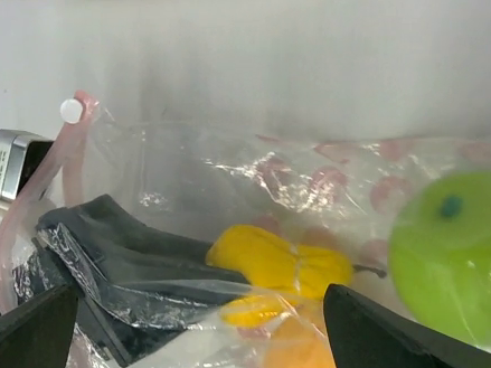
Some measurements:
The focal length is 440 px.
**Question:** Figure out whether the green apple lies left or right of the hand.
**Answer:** Right

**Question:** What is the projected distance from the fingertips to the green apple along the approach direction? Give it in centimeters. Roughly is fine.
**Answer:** 4 cm

